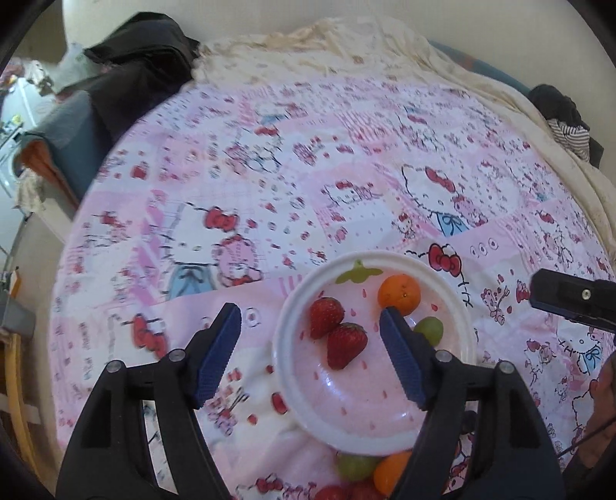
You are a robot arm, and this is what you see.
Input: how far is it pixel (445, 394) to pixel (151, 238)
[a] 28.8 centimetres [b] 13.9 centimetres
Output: [a]
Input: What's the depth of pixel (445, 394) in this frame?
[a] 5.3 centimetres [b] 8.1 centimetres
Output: [a]
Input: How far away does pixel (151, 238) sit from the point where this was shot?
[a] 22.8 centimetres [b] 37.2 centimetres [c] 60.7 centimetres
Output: [a]
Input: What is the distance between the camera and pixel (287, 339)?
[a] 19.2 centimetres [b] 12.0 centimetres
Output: [a]
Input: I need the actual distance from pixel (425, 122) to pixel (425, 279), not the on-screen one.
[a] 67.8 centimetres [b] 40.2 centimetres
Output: [b]
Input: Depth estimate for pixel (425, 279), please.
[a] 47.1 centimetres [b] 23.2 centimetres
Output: [b]
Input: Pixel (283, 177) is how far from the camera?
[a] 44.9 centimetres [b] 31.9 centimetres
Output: [b]
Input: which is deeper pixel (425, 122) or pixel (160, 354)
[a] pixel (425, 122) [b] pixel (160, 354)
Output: [a]
